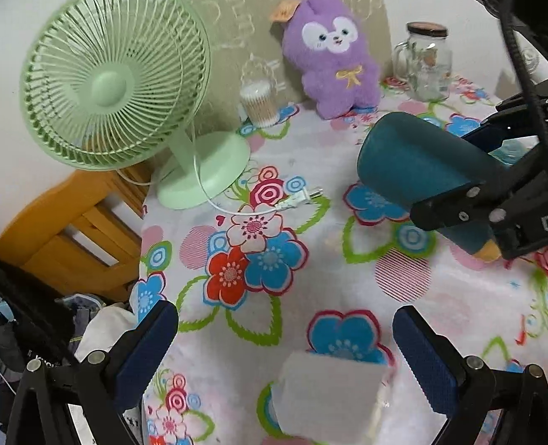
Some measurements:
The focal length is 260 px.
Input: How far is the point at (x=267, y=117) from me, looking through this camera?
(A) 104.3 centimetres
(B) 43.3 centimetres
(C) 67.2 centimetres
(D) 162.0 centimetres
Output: (B) 43.3 centimetres
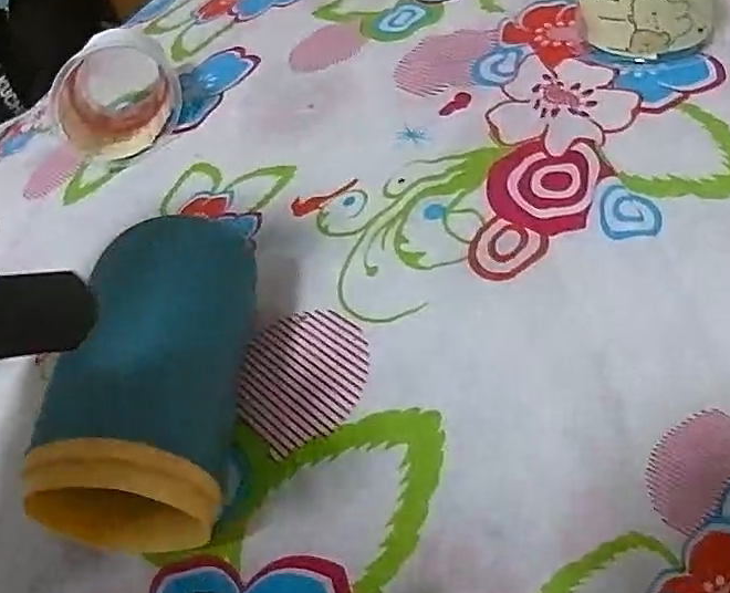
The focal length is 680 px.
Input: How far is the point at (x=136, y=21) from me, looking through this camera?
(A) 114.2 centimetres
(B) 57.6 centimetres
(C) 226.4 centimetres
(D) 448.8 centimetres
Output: (B) 57.6 centimetres
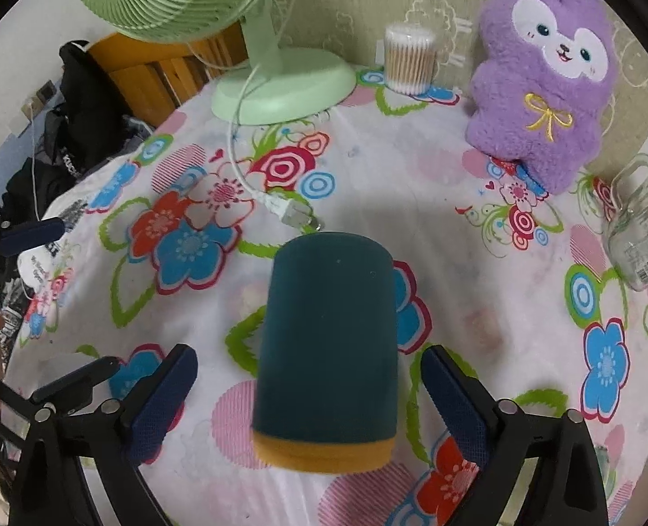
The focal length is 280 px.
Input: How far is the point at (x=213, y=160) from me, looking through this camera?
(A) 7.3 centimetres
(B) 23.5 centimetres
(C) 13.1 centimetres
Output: (B) 23.5 centimetres
